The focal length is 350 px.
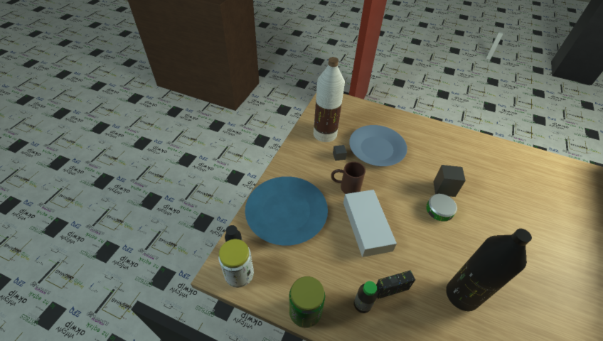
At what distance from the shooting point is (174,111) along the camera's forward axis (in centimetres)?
263.8

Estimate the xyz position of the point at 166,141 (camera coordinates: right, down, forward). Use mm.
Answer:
(-940, -200, 2435)

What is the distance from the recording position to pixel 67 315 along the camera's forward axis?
1675mm

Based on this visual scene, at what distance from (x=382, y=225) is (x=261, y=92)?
6.745ft

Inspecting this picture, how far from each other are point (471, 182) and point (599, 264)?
40.1 cm

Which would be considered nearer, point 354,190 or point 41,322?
point 354,190

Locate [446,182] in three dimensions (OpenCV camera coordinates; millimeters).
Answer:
(448, 38, 1086)

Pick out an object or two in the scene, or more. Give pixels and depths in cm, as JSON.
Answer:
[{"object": "bottle", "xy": [365, 297], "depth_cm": 82.4}, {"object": "box", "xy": [369, 223], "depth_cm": 100.3}, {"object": "mug", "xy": [349, 181], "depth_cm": 107.4}]

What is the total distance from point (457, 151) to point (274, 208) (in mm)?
697

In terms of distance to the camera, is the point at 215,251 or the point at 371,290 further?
the point at 215,251

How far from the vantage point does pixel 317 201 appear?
1.091 m

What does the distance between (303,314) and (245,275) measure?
18.3 centimetres

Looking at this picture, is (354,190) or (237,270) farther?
(354,190)

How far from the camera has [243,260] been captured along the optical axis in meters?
0.831

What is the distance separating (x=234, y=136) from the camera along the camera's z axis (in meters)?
2.492

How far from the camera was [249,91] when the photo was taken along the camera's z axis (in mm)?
2766

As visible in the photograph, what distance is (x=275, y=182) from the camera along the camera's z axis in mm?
1133

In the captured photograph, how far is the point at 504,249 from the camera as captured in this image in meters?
0.713
